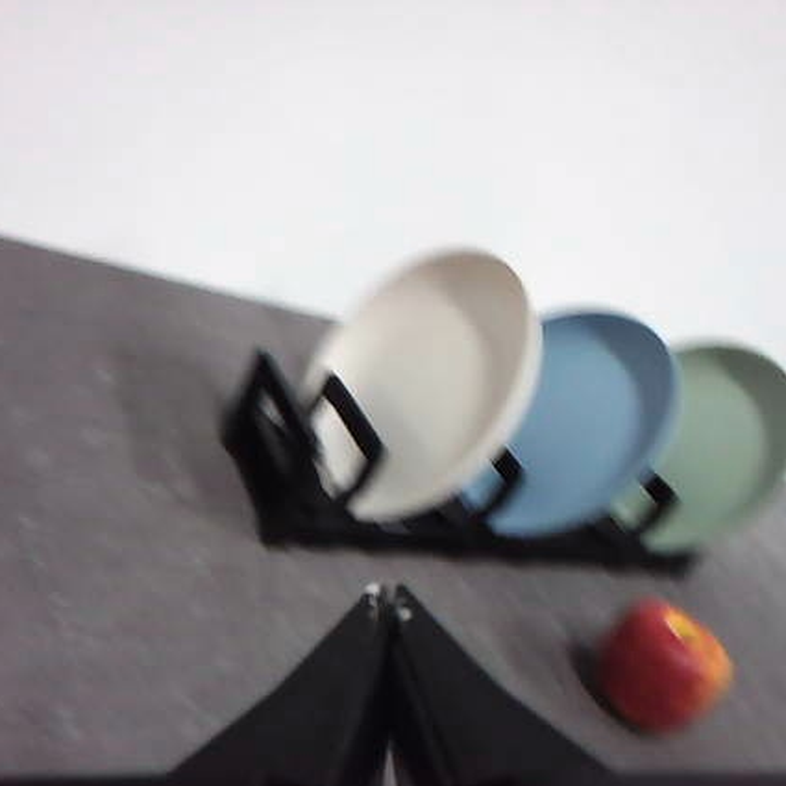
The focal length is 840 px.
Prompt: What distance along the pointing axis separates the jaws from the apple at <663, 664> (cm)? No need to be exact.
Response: 30 cm.

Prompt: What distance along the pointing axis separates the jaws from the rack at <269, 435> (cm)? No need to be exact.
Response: 40 cm.

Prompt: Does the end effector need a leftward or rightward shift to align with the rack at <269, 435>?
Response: Left.

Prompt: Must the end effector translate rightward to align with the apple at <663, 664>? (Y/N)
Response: Y.

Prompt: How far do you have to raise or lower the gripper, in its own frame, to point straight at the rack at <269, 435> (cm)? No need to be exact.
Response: Down by 11 cm.

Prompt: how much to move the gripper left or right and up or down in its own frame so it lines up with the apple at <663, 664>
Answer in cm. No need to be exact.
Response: Right by 16 cm and down by 22 cm.

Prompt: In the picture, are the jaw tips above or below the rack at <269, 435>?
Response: Below.

